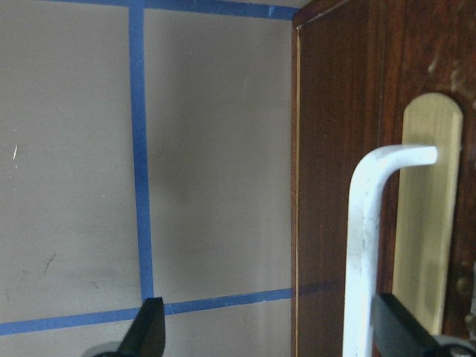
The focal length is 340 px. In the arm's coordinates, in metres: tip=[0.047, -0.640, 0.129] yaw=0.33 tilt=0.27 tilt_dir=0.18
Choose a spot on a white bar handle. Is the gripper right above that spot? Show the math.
White bar handle: pixel (381, 163)
Spot straight below the gripper: (213, 225)
Error right in the picture ≈ 0.041 m
Error up in the picture ≈ 0.065 m
Picture right, in the arm's axes = (cos(yaw), sin(yaw)) = (cos(0.33), sin(0.33)) = (0.946, 0.324)
Picture up, in the arm's axes = (-sin(yaw), cos(yaw)) = (-0.324, 0.946)
Move = error right × picture right + error up × picture up = 0.041 × (0.946, 0.324) + 0.065 × (-0.324, 0.946) = (0.018, 0.075) m
Target = tip + move = (0.047, -0.640) + (0.018, 0.075) = (0.065, -0.565) m
Distance to move = √(0.018² + 0.075²) = 0.077 m
Lined up (within 0.02 m)? 0.077 ≥ 0.02, so no
